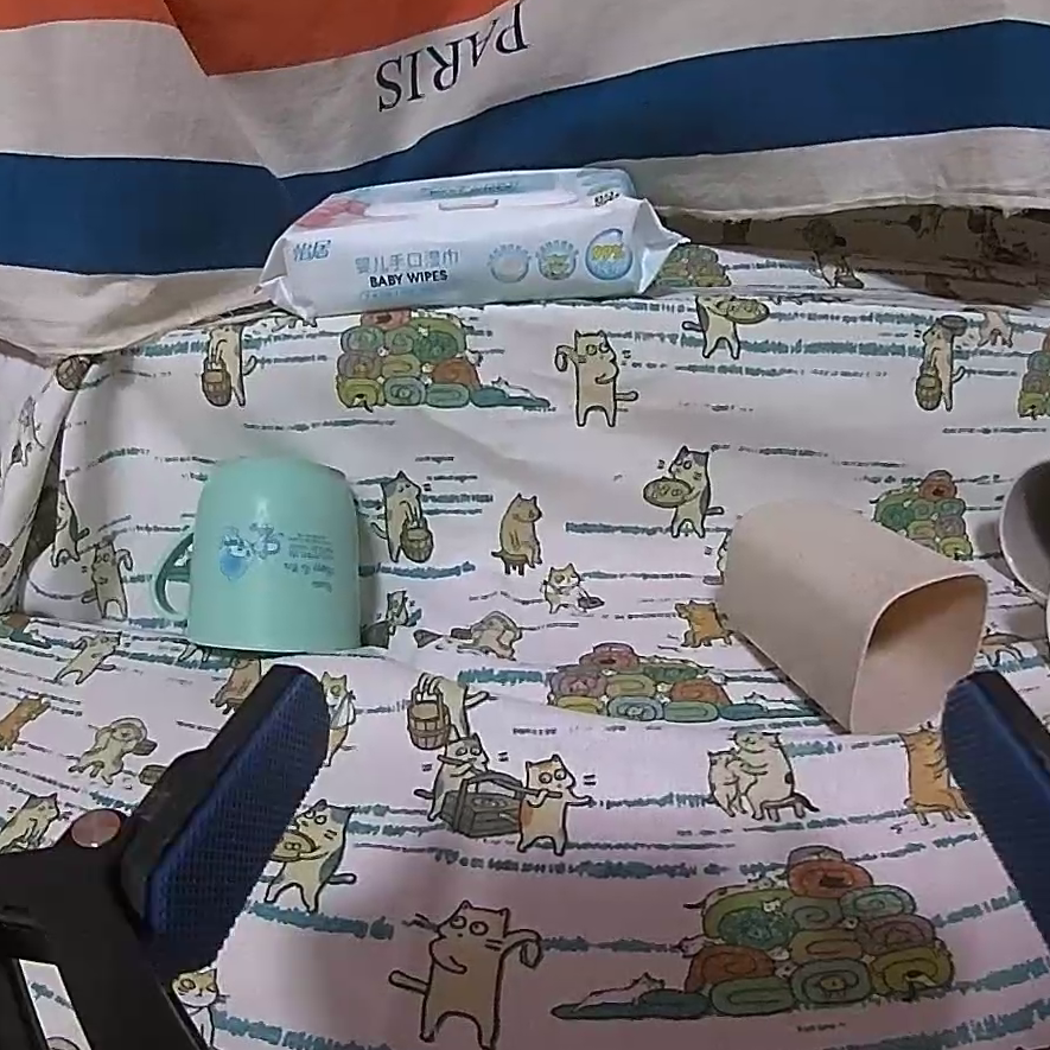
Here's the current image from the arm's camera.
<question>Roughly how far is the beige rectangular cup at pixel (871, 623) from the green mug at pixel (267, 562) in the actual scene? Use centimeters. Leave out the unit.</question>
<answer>25.4</answer>
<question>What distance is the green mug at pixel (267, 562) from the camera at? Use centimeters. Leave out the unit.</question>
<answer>29.8</answer>
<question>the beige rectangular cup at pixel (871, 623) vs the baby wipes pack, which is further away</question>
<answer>baby wipes pack</answer>
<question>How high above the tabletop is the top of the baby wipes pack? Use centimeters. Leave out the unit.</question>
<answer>20.9</answer>
